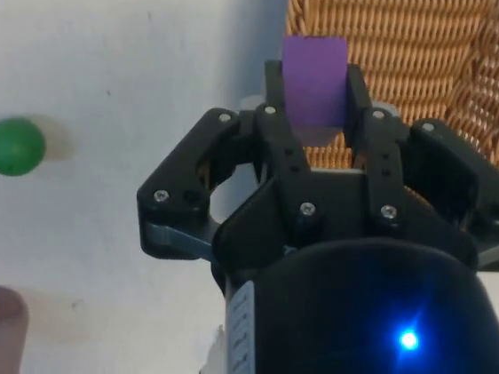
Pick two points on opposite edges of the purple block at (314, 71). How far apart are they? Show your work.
Real size ≈ 3.8 cm
Endpoints: (314, 37), (314, 129)
Size in pixels = 129 - 37 = 92 px
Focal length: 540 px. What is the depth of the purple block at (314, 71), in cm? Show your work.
Depth = focal length * real size / size in pixels = 540 * 3.8 / 92 = 22.3 cm
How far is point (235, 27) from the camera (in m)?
0.392
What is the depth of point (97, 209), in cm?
48.0
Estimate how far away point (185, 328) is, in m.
0.592
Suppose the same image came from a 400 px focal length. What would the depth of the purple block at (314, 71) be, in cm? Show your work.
Depth = focal length * real size / size in pixels = 400 * 3.8 / 92 = 16.5 cm
